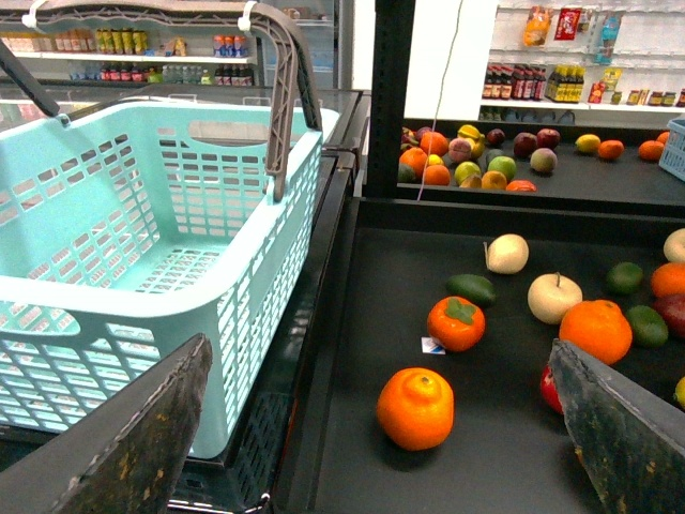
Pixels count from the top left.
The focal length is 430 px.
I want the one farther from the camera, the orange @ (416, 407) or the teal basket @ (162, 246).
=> The teal basket
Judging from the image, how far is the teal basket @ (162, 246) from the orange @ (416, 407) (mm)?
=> 381mm
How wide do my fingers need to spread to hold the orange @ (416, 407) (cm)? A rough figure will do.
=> 9cm
